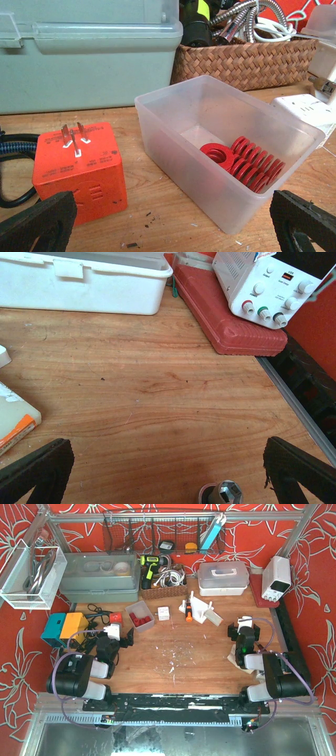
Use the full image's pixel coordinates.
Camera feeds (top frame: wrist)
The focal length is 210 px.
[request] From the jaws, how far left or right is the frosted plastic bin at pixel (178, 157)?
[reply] Right 0.5 cm
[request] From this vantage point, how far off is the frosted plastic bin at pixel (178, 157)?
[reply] 17.5 cm
